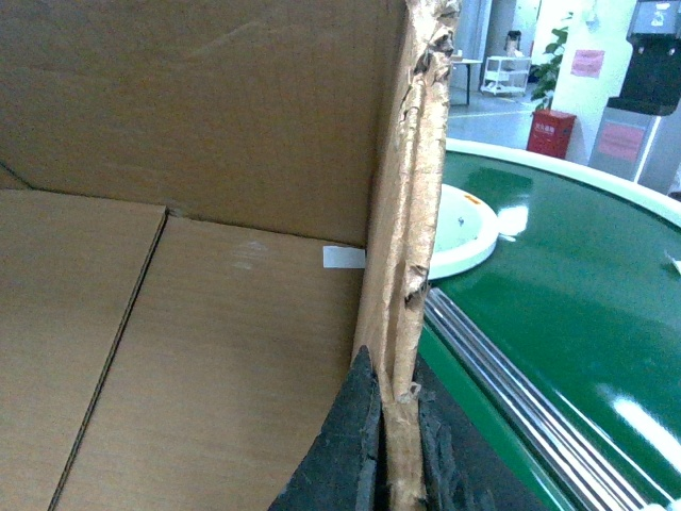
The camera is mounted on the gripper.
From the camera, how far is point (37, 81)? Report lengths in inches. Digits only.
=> 8.6
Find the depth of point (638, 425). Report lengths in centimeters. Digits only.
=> 55.2
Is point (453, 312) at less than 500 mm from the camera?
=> No.
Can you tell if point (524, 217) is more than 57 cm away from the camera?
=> Yes.
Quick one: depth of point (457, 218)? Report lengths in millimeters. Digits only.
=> 1153
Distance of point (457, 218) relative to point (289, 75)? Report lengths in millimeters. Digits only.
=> 1019
